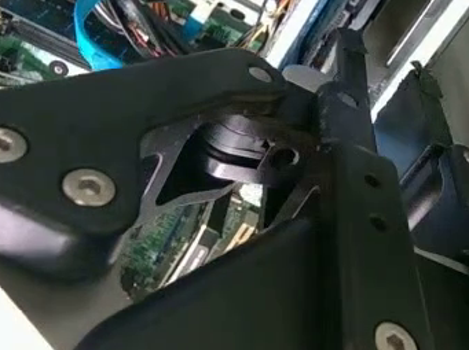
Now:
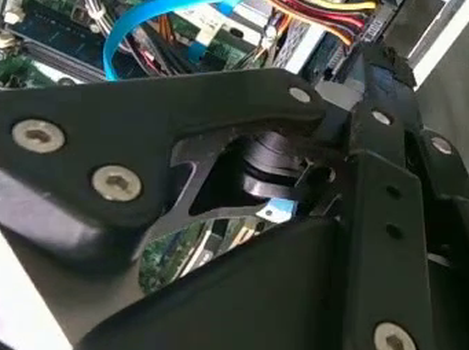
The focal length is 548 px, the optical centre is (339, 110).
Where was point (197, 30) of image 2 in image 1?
[193, 7]
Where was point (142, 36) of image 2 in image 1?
[134, 13]
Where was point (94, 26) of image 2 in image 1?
hidden
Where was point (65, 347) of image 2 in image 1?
on the gripper
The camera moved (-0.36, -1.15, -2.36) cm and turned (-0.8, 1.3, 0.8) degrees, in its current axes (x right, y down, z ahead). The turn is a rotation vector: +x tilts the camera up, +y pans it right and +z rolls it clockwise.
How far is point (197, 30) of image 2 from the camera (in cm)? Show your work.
Match in image 1: (193, 7)
Lens distortion: small
Corrected for the turn = (193, 7) rotated by (0.8, -1.3, -0.8) degrees = (178, 1)
Shift in y = 1 − 30 = -29 px
Pixels from centre = 1 − 110 = -109 px
Depth = (focal length × move down − pixels from centre × move ahead) / shift = (548 × (-1.15) − (-109) × (-2.36)) / (-29) = (-630.2 − 257.24) / (-29) = -887.44 / (-29) = 30.6 cm
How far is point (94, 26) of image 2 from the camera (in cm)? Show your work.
Match in image 1: hidden, so can't triangulate
Depth ≈ 31.9 cm
